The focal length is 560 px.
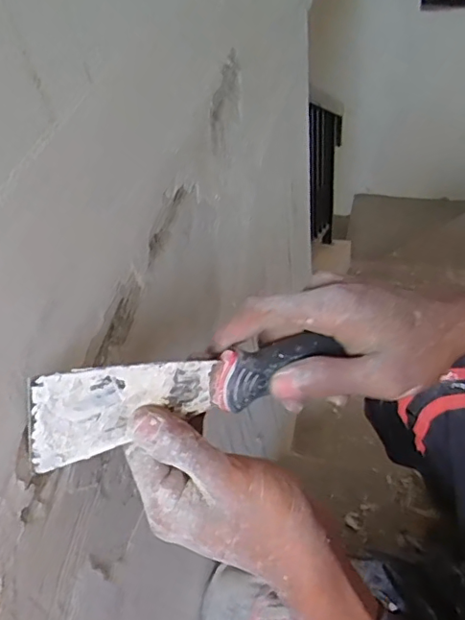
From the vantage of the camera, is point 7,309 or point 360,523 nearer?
point 7,309

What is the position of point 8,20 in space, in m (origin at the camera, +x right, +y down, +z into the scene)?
(-0.076, -0.098, 0.192)

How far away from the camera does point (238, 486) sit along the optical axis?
0.256 meters

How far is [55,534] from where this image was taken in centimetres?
26.9

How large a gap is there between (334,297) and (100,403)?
0.126 m

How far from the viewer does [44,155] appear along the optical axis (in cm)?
21.8

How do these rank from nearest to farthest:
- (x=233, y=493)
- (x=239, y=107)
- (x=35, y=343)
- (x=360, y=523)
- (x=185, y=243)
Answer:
(x=35, y=343) → (x=233, y=493) → (x=185, y=243) → (x=239, y=107) → (x=360, y=523)

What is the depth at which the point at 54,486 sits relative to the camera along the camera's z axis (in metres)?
0.260

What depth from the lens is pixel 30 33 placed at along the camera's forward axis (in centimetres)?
20.1

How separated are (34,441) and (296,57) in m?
0.608

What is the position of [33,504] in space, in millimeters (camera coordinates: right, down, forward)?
(-88, 85, 245)

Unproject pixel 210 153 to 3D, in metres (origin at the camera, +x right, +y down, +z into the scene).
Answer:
(-0.017, -0.120, 0.430)

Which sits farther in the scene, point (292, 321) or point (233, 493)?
point (292, 321)

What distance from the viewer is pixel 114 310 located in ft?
0.975

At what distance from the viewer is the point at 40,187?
0.218m

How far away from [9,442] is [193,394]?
8.7 centimetres

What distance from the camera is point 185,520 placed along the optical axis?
26.0 cm

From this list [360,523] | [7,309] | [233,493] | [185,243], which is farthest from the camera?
[360,523]

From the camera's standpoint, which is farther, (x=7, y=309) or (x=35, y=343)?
(x=35, y=343)

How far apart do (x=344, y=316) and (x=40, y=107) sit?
16.5 centimetres

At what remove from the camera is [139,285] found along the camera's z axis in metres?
0.325

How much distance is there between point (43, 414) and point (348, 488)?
2.342 feet

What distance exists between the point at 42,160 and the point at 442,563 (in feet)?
1.918
